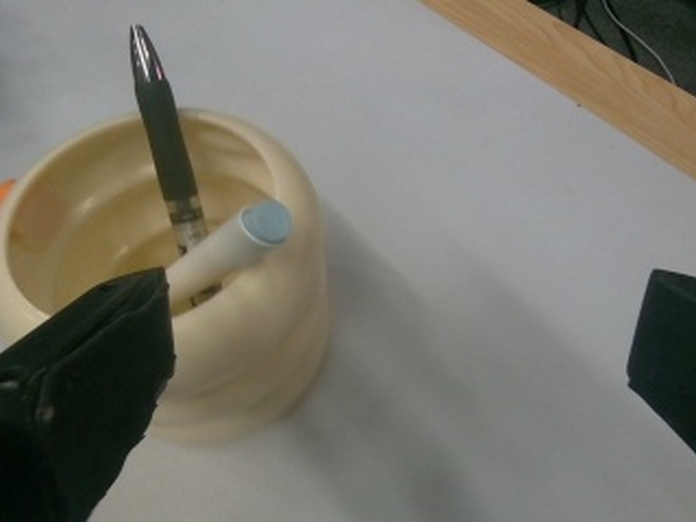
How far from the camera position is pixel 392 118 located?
297 mm

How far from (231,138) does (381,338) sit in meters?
0.114

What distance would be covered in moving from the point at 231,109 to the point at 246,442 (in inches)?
8.04

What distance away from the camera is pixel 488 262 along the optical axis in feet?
0.800

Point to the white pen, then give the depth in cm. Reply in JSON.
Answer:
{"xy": [227, 246], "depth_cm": 12.5}

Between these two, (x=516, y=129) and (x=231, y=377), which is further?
(x=516, y=129)

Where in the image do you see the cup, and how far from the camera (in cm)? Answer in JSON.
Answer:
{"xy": [251, 359], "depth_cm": 13.7}

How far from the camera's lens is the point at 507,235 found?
25.1cm

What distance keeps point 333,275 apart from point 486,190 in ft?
0.332

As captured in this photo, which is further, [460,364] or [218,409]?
[460,364]

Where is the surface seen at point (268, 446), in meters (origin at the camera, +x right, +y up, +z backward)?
(-0.033, -0.078, -0.199)

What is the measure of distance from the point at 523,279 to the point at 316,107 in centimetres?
16.6

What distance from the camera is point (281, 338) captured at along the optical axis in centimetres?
14.2

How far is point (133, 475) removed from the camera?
7.63 inches

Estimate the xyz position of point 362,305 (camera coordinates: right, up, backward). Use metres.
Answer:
(0.007, -0.022, -0.232)

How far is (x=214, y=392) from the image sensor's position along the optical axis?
0.148 m

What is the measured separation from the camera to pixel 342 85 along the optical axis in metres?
0.313

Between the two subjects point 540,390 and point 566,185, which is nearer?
point 540,390

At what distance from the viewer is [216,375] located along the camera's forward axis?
0.133m

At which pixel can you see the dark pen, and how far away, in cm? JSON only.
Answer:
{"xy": [162, 131], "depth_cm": 15.1}
